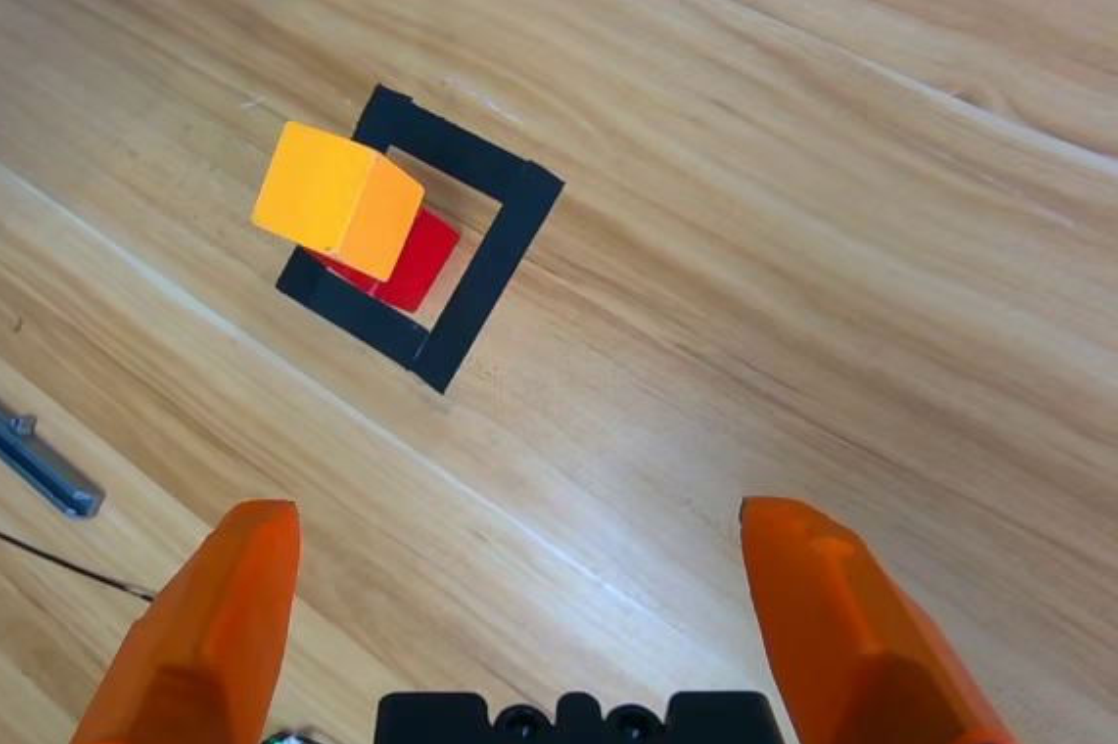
Measured from the camera, the square at pixel (519, 183) is 323 mm away.
Measured from the camera, the yellow cube is 261 mm away.
From the image, the width of the yellow cube is estimated at 54 mm.
